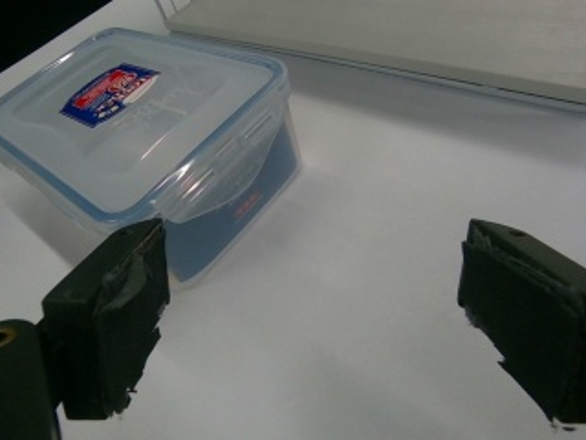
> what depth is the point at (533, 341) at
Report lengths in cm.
7.5 centimetres
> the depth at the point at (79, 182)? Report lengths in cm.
18.3 centimetres
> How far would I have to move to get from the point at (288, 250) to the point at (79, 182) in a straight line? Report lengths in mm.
109 millimetres
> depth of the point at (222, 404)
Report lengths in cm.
17.5 centimetres
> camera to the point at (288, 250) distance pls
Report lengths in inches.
8.5 inches
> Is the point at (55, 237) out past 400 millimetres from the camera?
no
